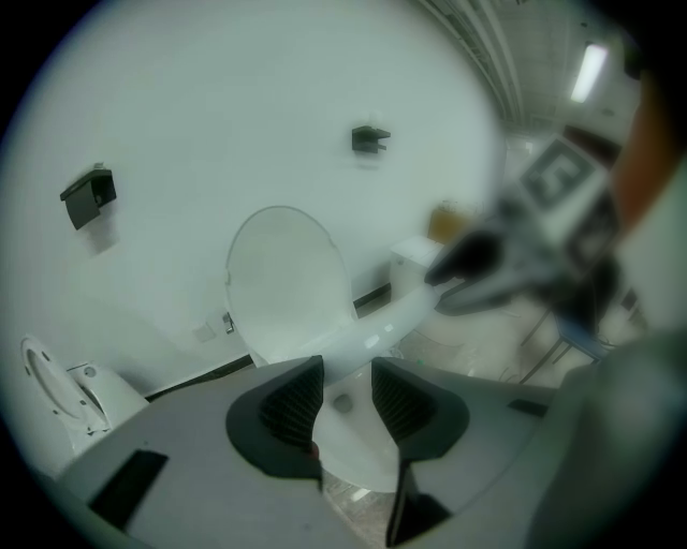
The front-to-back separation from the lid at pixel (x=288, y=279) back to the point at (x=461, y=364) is 36.3 cm.
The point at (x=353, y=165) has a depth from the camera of 69.5 cm.
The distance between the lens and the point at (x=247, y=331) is 36.9 cm.
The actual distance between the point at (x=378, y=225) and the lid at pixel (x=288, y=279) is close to 73.5 cm.
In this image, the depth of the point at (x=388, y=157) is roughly 77.7 cm.
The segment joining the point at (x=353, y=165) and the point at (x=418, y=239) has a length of 63.2 cm.
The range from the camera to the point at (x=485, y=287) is 11.8 cm.
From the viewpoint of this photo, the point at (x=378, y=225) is 97.5 cm away.
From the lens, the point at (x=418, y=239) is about 103.6 cm away.
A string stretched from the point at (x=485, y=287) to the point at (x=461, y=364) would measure 100.5 cm.
